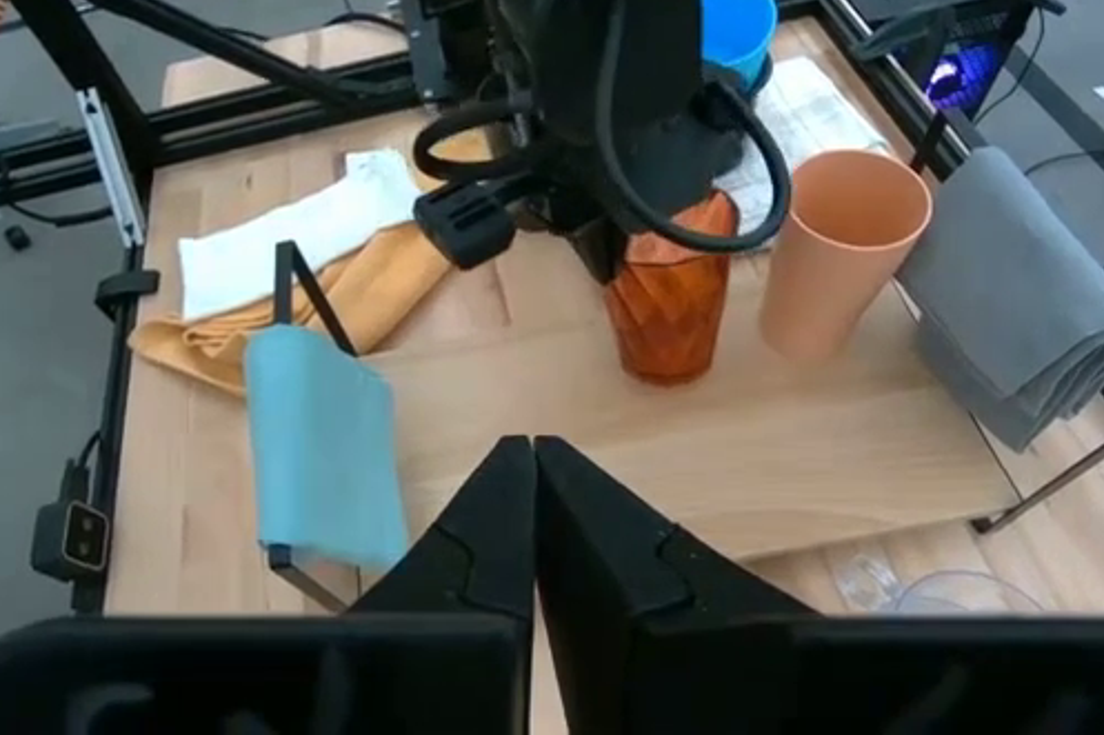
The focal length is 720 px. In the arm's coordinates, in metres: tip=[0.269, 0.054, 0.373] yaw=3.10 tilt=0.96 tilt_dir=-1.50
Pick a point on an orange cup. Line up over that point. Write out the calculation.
Orange cup: pixel (840, 247)
Where the gripper would land: (588, 725)
Error right in the picture ≈ 0.157 m
Error up in the picture ≈ 0.215 m
Picture right, in the arm's axes = (cos(yaw), sin(yaw)) = (cos(3.10), sin(3.10)) = (-0.999, 0.042)
Picture up, in the arm's axes = (-sin(yaw), cos(yaw)) = (-0.042, -0.999)
Move = error right · picture right + error up · picture up = 0.157 · (-0.999, 0.042) + 0.215 · (-0.042, -0.999) = (-0.166, -0.208) m
Target = tip + move = (0.269, 0.054) + (-0.166, -0.208) = (0.103, -0.154) m
Distance to move = √((-0.166)² + (-0.208)²) = 0.266 m
Lined up to begin with (within 0.02 m)? 0.266 ≥ 0.02, so no
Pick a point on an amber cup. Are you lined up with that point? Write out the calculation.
Amber cup: pixel (669, 300)
Where the gripper would land: (588, 725)
Error right in the picture ≈ 0.065 m
Error up in the picture ≈ 0.206 m
Picture right, in the arm's axes = (cos(yaw), sin(yaw)) = (cos(3.10), sin(3.10)) = (-0.999, 0.042)
Picture up, in the arm's axes = (-sin(yaw), cos(yaw)) = (-0.042, -0.999)
Move = error right · picture right + error up · picture up = 0.065 · (-0.999, 0.042) + 0.206 · (-0.042, -0.999) = (-0.074, -0.203) m
Target = tip + move = (0.269, 0.054) + (-0.074, -0.203) = (0.195, -0.149) m
Distance to move = √((-0.074)² + (-0.203)²) = 0.216 m
Lined up (within 0.02 m)? 0.216 ≥ 0.02, so no
